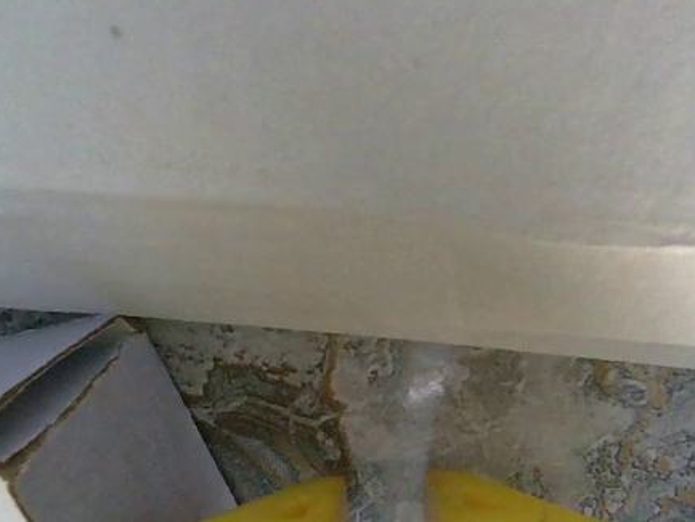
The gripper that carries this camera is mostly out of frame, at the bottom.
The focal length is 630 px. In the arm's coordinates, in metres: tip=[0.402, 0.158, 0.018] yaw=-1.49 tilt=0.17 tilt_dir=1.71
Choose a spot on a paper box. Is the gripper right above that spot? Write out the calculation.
Paper box: pixel (32, 453)
Spot straight below the gripper: (389, 489)
Error right in the picture ≈ -0.032 m
Error up in the picture ≈ 0.029 m
Picture right, in the arm's axes = (cos(yaw), sin(yaw)) = (cos(-1.49), sin(-1.49)) = (0.081, -0.997)
Picture up, in the arm's axes = (-sin(yaw), cos(yaw)) = (0.997, 0.081)
Move = error right × picture right + error up × picture up = -0.032 × (0.081, -0.997) + 0.029 × (0.997, 0.081) = (0.026, 0.034) m
Goal = tip + move = (0.402, 0.158) + (0.026, 0.034) = (0.428, 0.192) m
Length of the move = √(0.026² + 0.034²) = 0.043 m
Lined up (within 0.02 m)? 0.043 ≥ 0.02, so no
